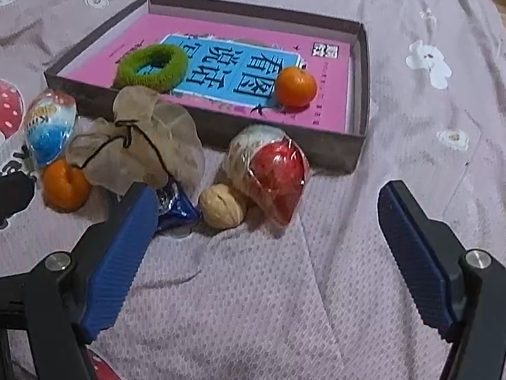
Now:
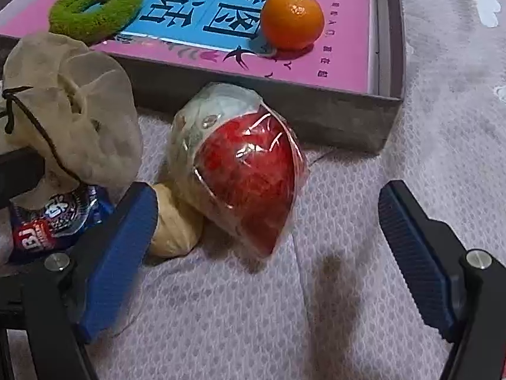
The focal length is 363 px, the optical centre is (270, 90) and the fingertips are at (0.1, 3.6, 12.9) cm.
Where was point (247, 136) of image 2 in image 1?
[278, 152]
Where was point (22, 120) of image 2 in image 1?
[137, 141]
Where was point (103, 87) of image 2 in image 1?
[179, 124]
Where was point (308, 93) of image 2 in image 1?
[307, 132]
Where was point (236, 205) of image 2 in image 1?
[273, 189]
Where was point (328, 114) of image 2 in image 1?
[320, 146]
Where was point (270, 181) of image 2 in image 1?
[291, 175]
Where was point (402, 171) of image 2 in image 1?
[367, 181]
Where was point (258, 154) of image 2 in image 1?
[285, 161]
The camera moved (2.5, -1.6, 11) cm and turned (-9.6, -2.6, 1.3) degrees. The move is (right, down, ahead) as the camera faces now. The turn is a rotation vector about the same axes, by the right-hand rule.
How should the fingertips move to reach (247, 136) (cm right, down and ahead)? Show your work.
In image 1: (278, 152)
Lens distortion: small
With the camera's turn undone = (278, 152) rotated by (9.6, 2.6, -1.3) degrees = (295, 90)
Disparity in x = 295 - 247 = 48 px
Pixels from centre = 295 - 270 = 25 px
Depth = (focal length * move right - pixels from centre * move ahead) / disparity = (363 * 2.5 - 25 * 11) / 48 = (907.5 - 275) / 48 = 632.5 / 48 = 13.2 cm
Right of the camera = (x - centre x) * depth / focal length = (247 - 270) * 13.2 / 363 = -0.8 cm
Down from the camera = (y - centre y) * depth / focal length = (136 - 90) * 13.2 / 363 = 1.7 cm
Offset = (right, down, depth) - fingertips = (-0.8, 1.7, 13.2) - (0.1, 3.6, 12.9) = (-0.9, -1.9, 0.3) cm
Between the fingers? no
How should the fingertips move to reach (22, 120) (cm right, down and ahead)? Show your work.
In image 1: (137, 141)
Lens distortion: too large to triangulate
Estimated depth ≈ 11.7 cm
Right of the camera ≈ -9.7 cm
Down from the camera ≈ 1.2 cm
Offset = (right, down, depth) - fingertips = (-9.7, 1.2, 11.7) - (0.1, 3.6, 12.9) = (-9.8, -2.4, -1.2) cm
Between the fingers? no
